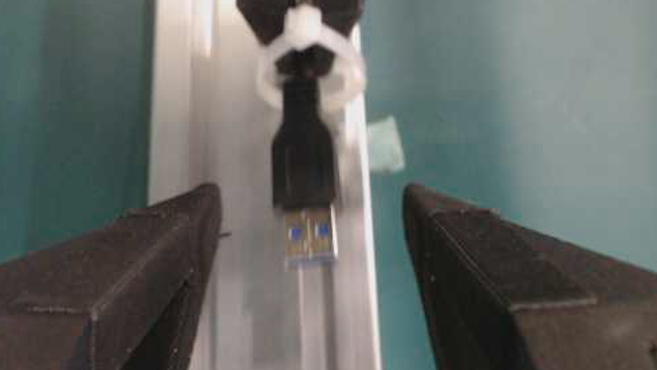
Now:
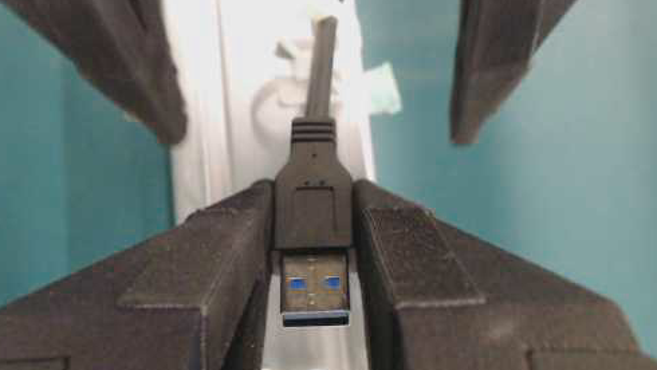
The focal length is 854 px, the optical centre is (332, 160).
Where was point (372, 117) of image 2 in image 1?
[372, 172]
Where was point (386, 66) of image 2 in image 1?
[390, 120]
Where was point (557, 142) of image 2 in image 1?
[576, 215]
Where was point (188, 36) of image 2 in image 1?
[177, 72]
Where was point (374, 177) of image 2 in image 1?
[373, 237]
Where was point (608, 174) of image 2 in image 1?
[632, 253]
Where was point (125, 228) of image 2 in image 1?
hidden
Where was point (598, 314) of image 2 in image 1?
on the gripper
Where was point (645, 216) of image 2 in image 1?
out of view
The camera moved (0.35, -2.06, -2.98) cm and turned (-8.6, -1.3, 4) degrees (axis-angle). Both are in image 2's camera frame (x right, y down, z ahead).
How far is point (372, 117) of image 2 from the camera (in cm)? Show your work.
Same point in image 1: (372, 172)
Lens distortion: small
With the camera's turn undone = (372, 172) rotated by (8.6, 1.3, -4) degrees = (388, 40)
Parallax in y = 40 - 117 = -77 px
Pixels from centre = 40 - 160 = -120 px
Depth = (focal length · move down - pixels from centre · move ahead) / parallax = (854 · (-2.06) - (-120) · (-2.98)) / (-77) = (-1759.24 - 357.6) / (-77) = -2116.84 / (-77) = 27.5 cm
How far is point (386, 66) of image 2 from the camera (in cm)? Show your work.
Same point in image 1: (390, 120)
Lens distortion: small
With the camera's turn undone = (390, 120) rotated by (8.6, 1.3, -4) degrees = (403, -15)
Parallax in y = -15 - 66 = -81 px
Pixels from centre = -15 - 160 = -175 px
Depth = (focal length · move down - pixels from centre · move ahead) / parallax = (854 · (-2.06) - (-175) · (-2.98)) / (-81) = (-1759.24 - 521.5) / (-81) = -2280.74 / (-81) = 28.2 cm
